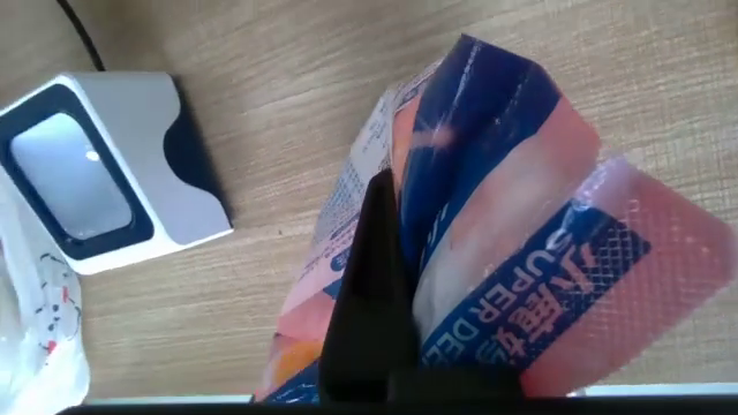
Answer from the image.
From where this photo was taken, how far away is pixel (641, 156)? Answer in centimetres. 18
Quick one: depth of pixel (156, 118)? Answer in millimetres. 216
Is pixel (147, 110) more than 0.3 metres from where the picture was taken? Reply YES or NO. NO
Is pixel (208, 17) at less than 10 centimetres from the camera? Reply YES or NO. NO
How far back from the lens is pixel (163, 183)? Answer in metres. 0.21
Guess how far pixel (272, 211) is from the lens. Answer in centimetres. 25
